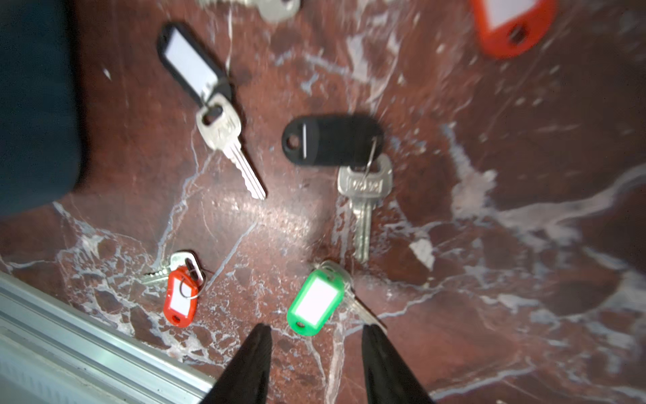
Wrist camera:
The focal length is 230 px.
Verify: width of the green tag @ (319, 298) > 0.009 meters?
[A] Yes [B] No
A
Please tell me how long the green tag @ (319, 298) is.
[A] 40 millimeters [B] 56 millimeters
A
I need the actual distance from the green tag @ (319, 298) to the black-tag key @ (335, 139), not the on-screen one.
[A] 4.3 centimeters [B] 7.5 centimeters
B
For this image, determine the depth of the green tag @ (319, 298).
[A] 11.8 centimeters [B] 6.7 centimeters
A
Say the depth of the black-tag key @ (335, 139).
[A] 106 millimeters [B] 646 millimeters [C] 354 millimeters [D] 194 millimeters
A
